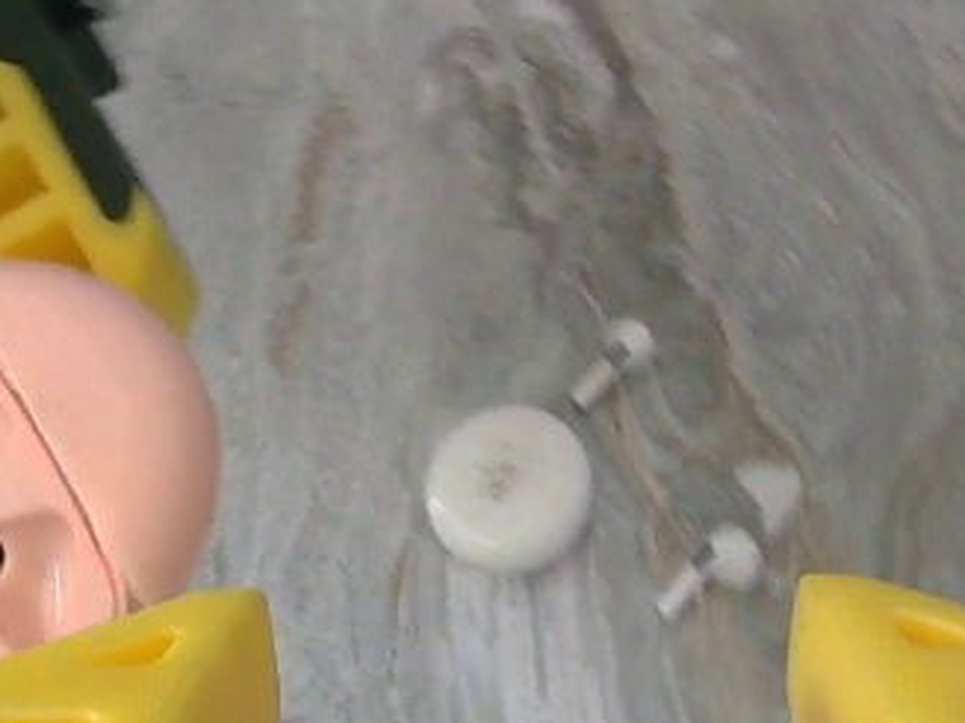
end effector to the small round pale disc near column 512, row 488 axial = 7.7 inches
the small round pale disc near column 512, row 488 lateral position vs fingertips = left 0.1 inches
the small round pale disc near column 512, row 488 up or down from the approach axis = down
